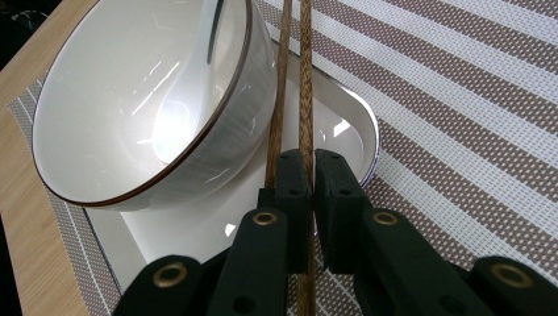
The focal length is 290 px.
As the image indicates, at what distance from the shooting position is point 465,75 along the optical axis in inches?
5.20

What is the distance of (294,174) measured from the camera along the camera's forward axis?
3.53 inches

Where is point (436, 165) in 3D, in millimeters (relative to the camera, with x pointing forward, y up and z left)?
(126, -3, -69)

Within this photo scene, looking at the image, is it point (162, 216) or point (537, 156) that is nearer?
point (537, 156)

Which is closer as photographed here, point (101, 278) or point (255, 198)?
point (255, 198)

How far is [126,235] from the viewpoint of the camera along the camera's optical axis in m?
0.175

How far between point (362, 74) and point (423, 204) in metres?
0.073

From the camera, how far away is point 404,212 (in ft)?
0.410

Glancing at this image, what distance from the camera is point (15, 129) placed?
275mm

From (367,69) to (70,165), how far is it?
0.152m

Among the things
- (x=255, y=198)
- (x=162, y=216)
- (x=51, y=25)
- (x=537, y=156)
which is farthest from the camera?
(x=51, y=25)

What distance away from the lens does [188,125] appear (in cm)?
14.9

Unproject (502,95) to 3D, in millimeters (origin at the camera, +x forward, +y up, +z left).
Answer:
(124, 28, -97)

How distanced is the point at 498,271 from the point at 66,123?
171mm

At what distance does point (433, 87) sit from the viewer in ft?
0.447

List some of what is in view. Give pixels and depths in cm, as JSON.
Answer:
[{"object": "white bowl", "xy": [119, 132], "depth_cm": 15.3}, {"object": "white plate", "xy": [349, 132], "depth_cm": 14.3}, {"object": "white spoon", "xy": [184, 84], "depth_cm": 15.0}]

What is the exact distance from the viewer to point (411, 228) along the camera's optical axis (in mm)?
67

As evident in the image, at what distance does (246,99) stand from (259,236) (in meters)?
0.051
